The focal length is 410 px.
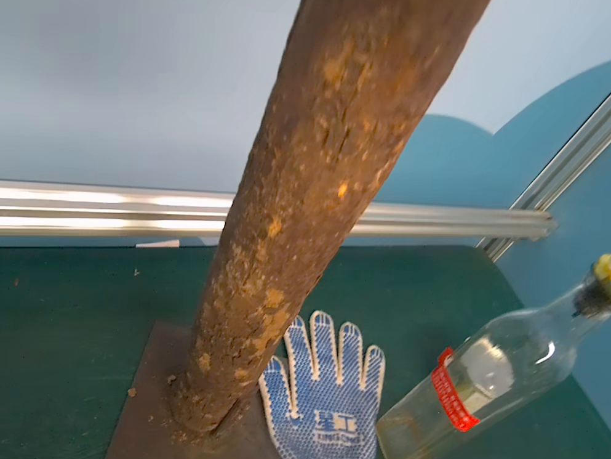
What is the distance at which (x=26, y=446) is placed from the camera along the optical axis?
0.29 m

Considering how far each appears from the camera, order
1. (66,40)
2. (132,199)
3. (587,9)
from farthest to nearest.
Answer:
(587,9), (132,199), (66,40)

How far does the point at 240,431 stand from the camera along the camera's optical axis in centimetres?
34.7

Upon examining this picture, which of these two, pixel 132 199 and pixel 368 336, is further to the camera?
pixel 368 336

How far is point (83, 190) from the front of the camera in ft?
1.21

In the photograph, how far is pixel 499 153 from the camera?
23.19 inches

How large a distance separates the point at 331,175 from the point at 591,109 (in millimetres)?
598

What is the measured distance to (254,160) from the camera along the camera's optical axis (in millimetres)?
170

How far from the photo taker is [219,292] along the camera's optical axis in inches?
8.27

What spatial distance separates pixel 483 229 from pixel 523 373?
13.96 inches

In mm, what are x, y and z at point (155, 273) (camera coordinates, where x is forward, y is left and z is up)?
(430, 157, -46)

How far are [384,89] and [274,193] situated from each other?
0.179 ft

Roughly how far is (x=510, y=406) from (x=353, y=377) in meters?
0.17

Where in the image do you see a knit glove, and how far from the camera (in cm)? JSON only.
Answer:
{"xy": [324, 414], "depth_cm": 38.3}

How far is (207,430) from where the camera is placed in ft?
1.07

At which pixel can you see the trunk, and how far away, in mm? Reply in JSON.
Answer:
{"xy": [331, 151], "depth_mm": 145}

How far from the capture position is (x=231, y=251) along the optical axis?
0.19m

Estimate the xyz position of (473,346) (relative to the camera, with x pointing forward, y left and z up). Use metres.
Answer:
(0.307, -0.129, -0.085)

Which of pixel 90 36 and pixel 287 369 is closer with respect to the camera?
pixel 90 36
